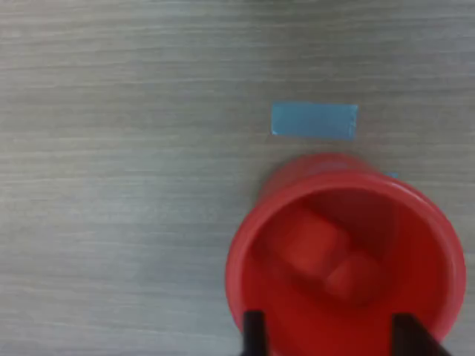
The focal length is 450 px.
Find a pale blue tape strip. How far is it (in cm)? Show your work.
Position in the image: (332, 122)
Opposite edges: (272, 117), (356, 122)
Size in the image = √((356 − 272)² + (122 − 117)²) = 84 px
Actual size ≈ 4.4 cm
Distance from the camera = focal length × actual size ÷ size in the image = 450 × 4.4 ÷ 84 = 23.6 cm
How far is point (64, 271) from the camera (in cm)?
27.8
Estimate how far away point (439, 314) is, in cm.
18.5
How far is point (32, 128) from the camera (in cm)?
25.3
